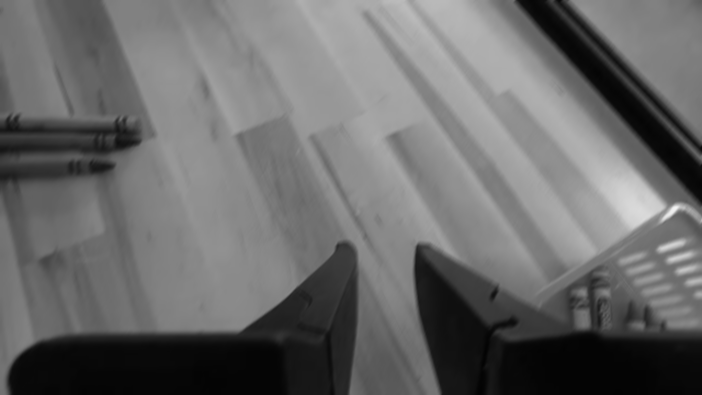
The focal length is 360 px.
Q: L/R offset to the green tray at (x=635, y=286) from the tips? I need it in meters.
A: 0.161 to the right
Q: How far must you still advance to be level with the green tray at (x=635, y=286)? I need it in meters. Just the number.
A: 0.090
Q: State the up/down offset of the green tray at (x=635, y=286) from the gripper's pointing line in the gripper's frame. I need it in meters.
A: 0.073 down
